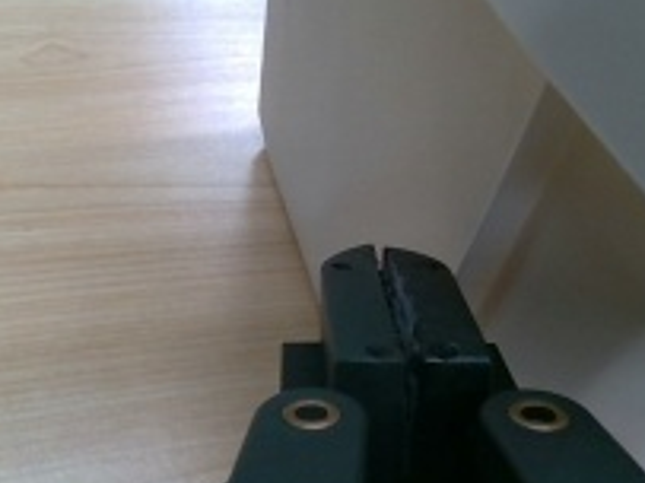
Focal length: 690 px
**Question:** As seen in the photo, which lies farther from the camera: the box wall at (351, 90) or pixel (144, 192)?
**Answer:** Pixel (144, 192).

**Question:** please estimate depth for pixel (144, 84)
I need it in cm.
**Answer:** 23.8 cm.

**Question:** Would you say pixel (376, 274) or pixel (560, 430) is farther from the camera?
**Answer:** Pixel (376, 274).

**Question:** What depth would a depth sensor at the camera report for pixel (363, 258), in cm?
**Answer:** 11.7 cm.

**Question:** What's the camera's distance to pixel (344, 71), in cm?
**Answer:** 15.6 cm.

